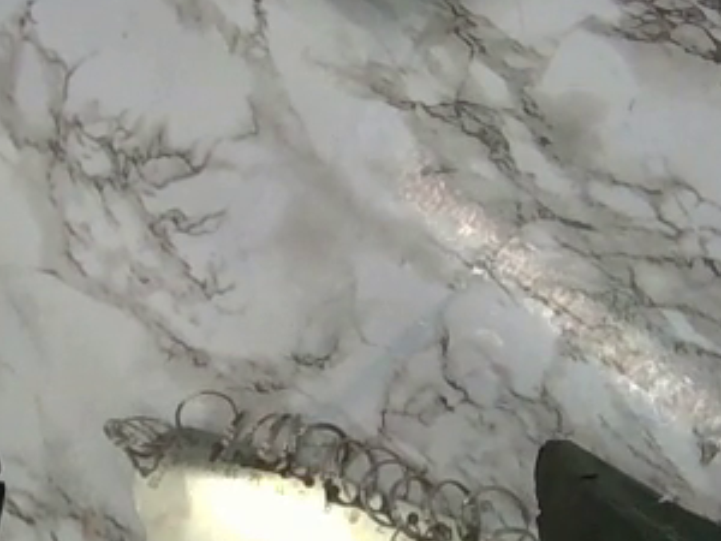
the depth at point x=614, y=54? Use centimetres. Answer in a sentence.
In camera coordinates, point x=614, y=54 has a depth of 33.7 cm.
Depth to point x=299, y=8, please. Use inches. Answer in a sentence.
Measured from the camera, point x=299, y=8 is 15.6 in away.
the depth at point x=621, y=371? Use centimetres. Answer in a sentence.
From the lens, point x=621, y=371 is about 30.5 cm away.
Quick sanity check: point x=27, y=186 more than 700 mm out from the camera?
no
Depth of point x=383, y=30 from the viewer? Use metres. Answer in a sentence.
Relative to the camera, point x=383, y=30 sits at a depth of 0.377 m.
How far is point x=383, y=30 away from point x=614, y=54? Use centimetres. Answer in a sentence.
distance from point x=383, y=30 to point x=614, y=54 is roughly 9.0 cm
